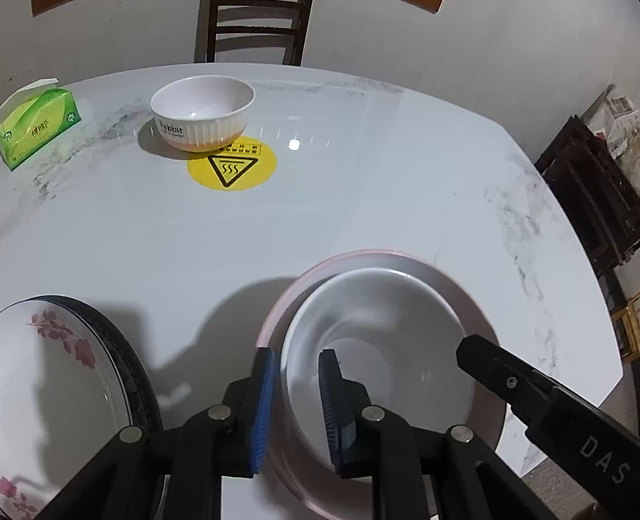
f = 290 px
How much is the distance from the black plate at (128, 363) to point (320, 166)? Use cm. Number only.
27.9
From this vantage point, how far off is the white bowl at (377, 329)? Use cm. Number only.
17.6
The desk at (348, 216) from the white bowl at (377, 329), distance? Use cm. Number only.
14.6
Could you check which is nearer to the camera, the desk at (348, 216) or the black plate at (128, 363)?
black plate
Checking: how far is point (530, 211) from my camera right now? Use cm. Number only.
43.1
Camera-to-point (338, 422) range? Use cm. Number only.
7.4
Of point (320, 166) and point (174, 139), is the latter farther from the camera? Yes or no?
No.
